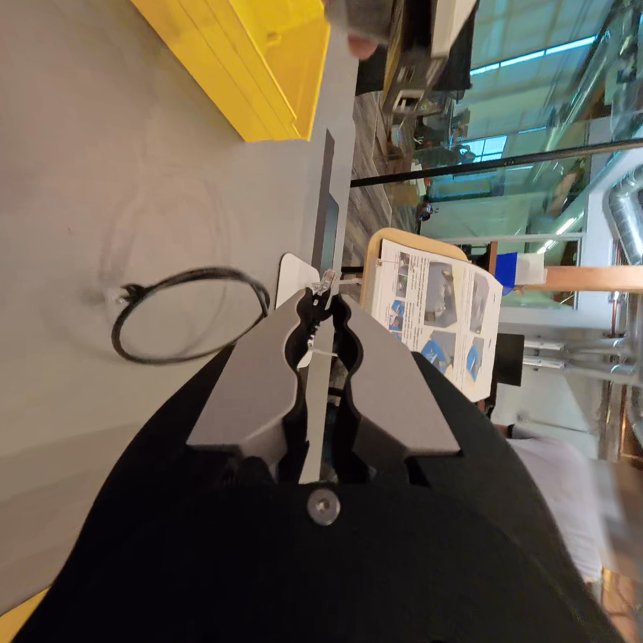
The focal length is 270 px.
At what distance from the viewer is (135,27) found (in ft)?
0.83

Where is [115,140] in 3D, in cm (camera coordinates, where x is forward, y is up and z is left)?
(24.7, 16.5, 18.9)

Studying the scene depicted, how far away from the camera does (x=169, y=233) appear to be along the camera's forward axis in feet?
0.99

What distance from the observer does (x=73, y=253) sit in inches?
8.89

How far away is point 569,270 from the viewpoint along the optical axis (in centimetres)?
227.5

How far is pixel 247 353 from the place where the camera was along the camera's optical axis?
0.09 metres

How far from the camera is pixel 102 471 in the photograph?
0.26 metres

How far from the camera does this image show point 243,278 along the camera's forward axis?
1.365 ft

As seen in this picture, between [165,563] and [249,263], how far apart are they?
41.4 cm

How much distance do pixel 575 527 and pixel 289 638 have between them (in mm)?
1570

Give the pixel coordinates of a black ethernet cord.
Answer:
[188, 313]

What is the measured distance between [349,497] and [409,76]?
0.558 ft

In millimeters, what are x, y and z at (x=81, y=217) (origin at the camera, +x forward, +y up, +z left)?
(229, 89, 204)

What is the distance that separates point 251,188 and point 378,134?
374.9cm

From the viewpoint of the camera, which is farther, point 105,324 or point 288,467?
point 288,467

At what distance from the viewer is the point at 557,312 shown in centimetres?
333.9

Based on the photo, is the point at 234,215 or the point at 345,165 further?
the point at 345,165

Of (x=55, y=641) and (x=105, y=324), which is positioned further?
(x=105, y=324)
